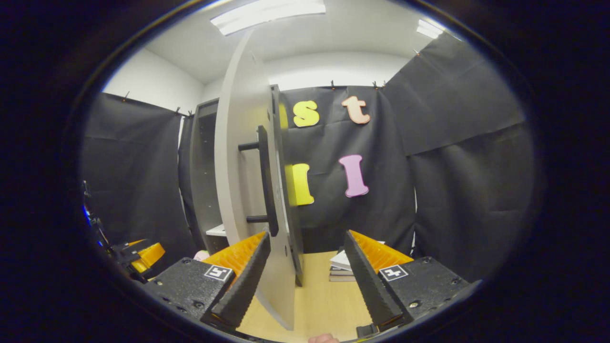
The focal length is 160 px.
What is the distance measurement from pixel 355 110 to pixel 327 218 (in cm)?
84.7

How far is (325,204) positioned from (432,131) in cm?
79.1

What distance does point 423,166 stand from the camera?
68.1 cm

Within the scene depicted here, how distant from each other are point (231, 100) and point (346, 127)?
0.91m

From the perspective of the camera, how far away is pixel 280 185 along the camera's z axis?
1.537 feet

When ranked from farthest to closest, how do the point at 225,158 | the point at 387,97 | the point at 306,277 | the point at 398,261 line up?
the point at 387,97, the point at 306,277, the point at 225,158, the point at 398,261

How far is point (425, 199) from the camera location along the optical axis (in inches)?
27.28

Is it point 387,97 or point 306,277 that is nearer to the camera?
point 306,277

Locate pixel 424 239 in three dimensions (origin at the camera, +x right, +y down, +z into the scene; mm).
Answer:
(750, 461, 668)

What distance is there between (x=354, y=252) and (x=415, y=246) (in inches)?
43.50

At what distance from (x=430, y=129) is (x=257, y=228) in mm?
890

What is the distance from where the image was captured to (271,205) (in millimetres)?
154

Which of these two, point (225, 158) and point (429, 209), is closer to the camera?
point (225, 158)

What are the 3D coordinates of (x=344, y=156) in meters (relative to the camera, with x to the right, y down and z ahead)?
(0.240, -0.130, 0.922)

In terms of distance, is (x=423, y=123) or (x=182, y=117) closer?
(x=423, y=123)

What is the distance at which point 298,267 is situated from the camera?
0.46 m

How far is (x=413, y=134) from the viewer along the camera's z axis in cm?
71.1

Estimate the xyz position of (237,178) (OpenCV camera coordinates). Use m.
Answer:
(-0.070, 0.004, 0.142)

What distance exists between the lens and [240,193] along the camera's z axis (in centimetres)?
14.7

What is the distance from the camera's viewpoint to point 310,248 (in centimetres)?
89.2

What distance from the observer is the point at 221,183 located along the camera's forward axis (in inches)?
4.80

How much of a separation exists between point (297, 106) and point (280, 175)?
79.0 cm

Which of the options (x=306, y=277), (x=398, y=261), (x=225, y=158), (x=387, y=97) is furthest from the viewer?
(x=387, y=97)
